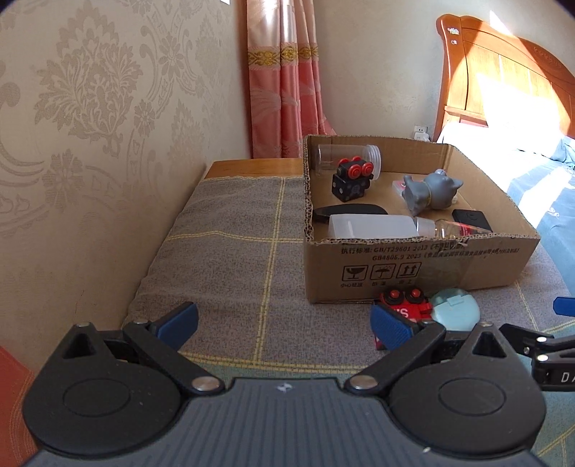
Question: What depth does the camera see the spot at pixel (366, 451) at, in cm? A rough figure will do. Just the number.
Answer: 4

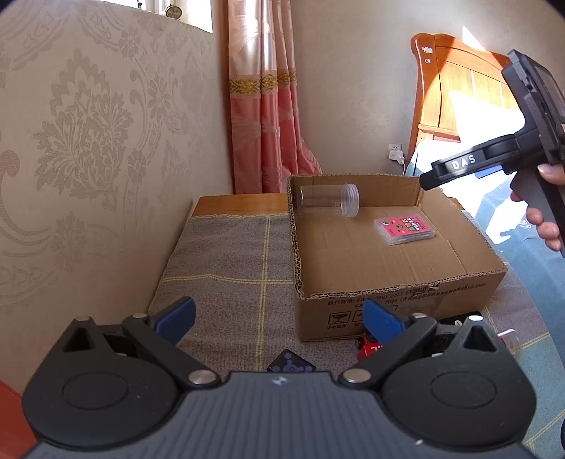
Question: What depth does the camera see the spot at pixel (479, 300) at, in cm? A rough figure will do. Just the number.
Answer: 24

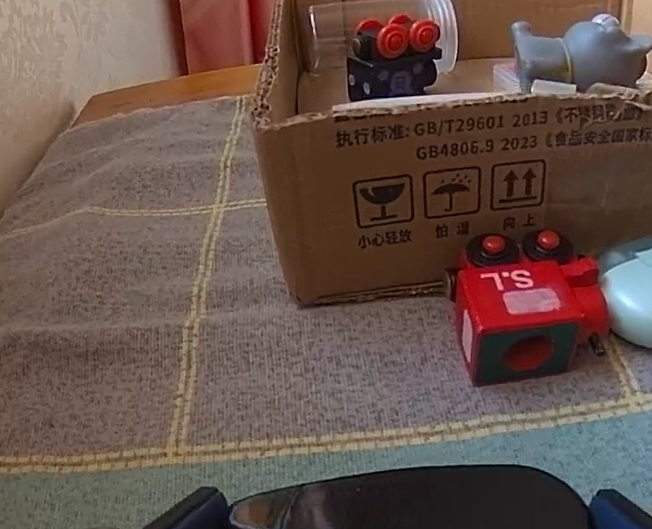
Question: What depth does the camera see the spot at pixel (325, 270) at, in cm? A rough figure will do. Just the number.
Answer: 24

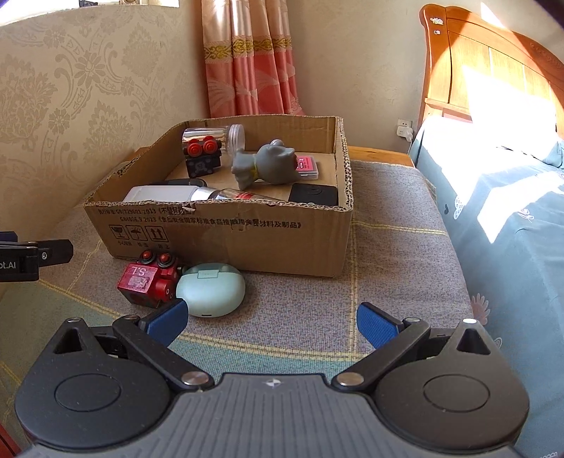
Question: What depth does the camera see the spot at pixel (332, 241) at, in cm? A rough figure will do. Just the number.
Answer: 20

